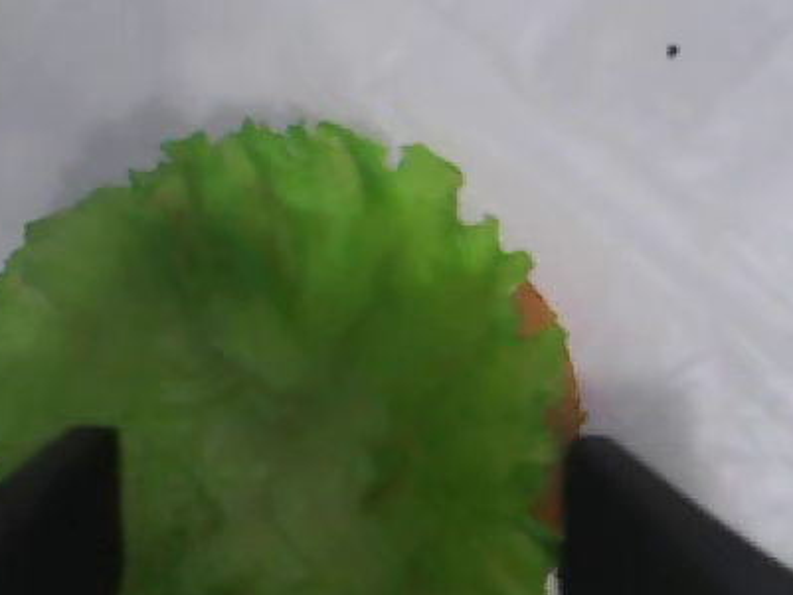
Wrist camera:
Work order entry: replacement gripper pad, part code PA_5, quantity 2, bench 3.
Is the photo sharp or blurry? The photo is fairly blurry, with little fine detail visible.
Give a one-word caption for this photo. Lettuce
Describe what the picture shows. A ruffled green leafy item that looks like lettuce covers something orange-brown on a whitish surface, with dark gripper fingers at the lower edges.
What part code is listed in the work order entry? The part code listed is PA_5.
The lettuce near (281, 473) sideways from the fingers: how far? left 1.0 cm
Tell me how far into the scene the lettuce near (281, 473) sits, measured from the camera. about 13.8 cm
